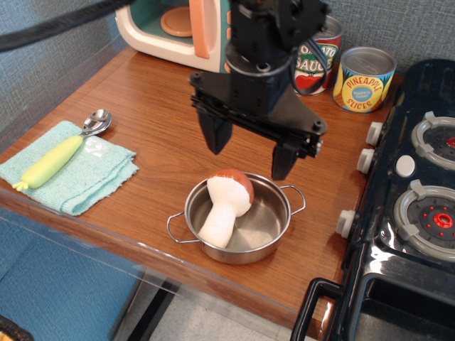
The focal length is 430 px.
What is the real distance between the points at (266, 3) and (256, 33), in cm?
1.6
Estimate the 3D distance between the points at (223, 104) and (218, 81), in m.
0.02
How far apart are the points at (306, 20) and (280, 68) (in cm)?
3.0
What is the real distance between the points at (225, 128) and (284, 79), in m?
0.07
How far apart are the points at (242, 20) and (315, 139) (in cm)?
9.6
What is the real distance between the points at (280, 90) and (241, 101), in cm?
2.7
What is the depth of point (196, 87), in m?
0.30
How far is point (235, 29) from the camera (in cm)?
24.1
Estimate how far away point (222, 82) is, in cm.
30.2
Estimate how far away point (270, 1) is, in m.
0.22
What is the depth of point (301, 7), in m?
0.22
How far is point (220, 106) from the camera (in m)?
0.31
